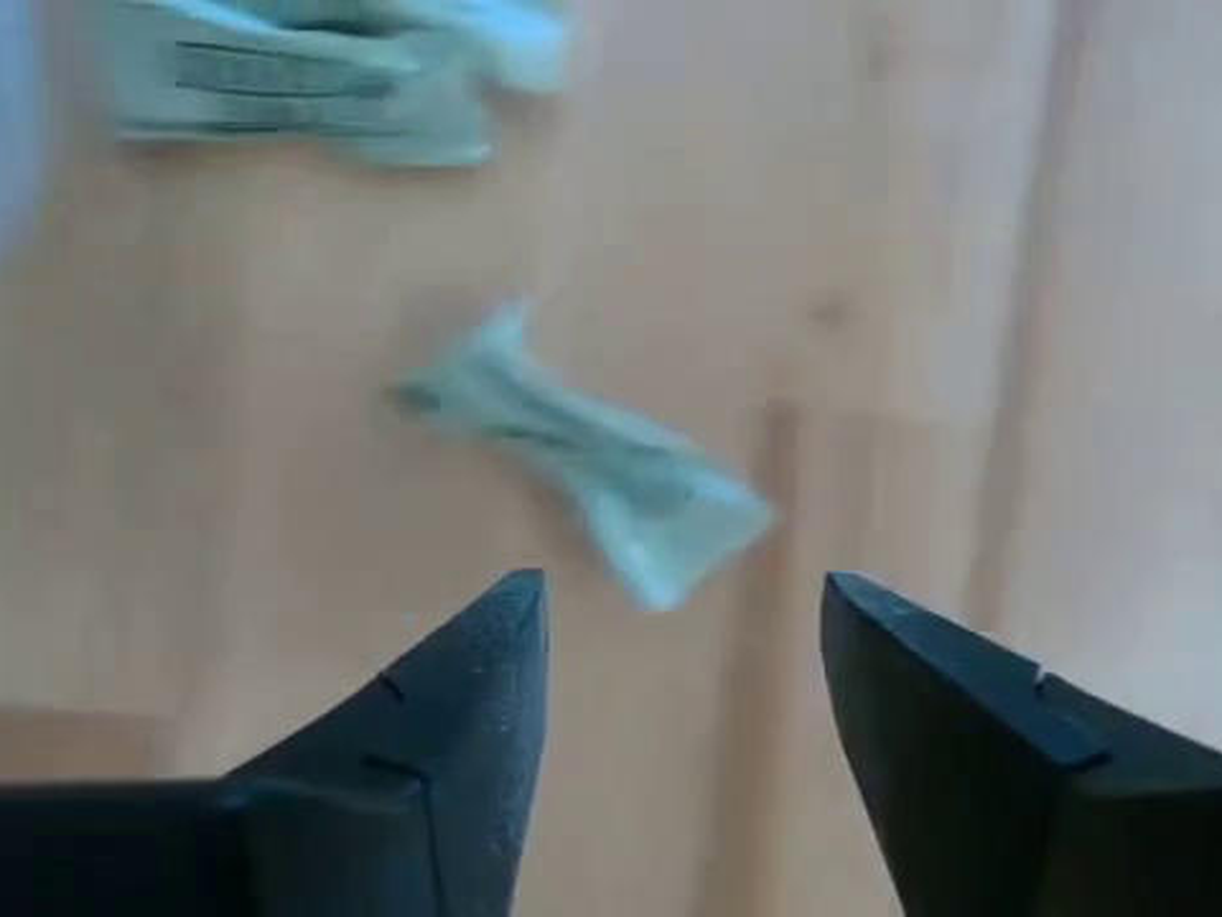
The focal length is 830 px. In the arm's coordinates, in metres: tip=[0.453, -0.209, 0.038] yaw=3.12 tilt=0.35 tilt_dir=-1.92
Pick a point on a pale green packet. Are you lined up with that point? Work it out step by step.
Pale green packet: pixel (673, 513)
Spot straight below the gripper: (650, 558)
Offset right in the picture ~ 0.004 m
Offset up in the picture ~ 0.008 m
Picture right, in the arm's axes = (cos(yaw), sin(yaw)) = (cos(3.12), sin(3.12)) = (-1.000, 0.022)
Picture up, in the arm's axes = (-sin(yaw), cos(yaw)) = (-0.022, -1.000)
Move = offset right * picture right + offset up * picture up = 0.004 * (-1.000, 0.022) + 0.008 * (-0.022, -1.000) = (-0.004, -0.008) m
Goal = tip + move = (0.453, -0.209) + (-0.004, -0.008) = (0.449, -0.217) m
Length of the move = sqrt((-0.004)**2 + (-0.008)**2) = 0.009 m
Lined up (within 0.02 m)? 0.009 < 0.02, so yes
